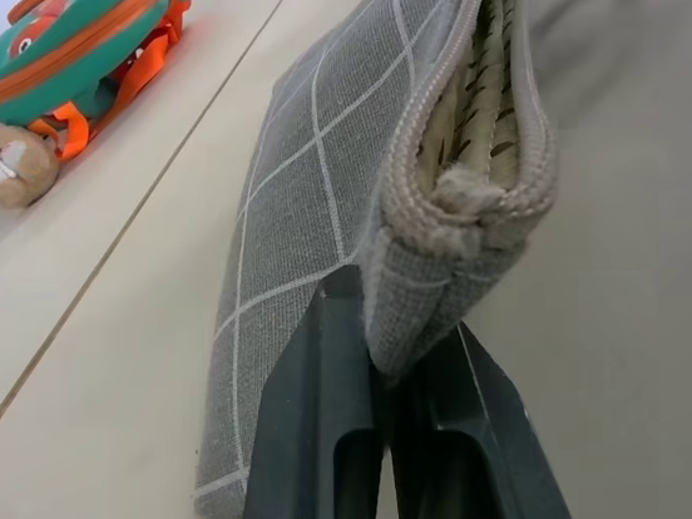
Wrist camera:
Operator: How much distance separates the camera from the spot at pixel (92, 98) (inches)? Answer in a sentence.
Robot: The spot at pixel (92, 98) sits about 17.0 inches away.
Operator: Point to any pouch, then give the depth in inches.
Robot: (337, 162), 5.3 inches
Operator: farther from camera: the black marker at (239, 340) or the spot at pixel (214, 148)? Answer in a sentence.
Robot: I can't answer that: there isn't a black marker in the photo.
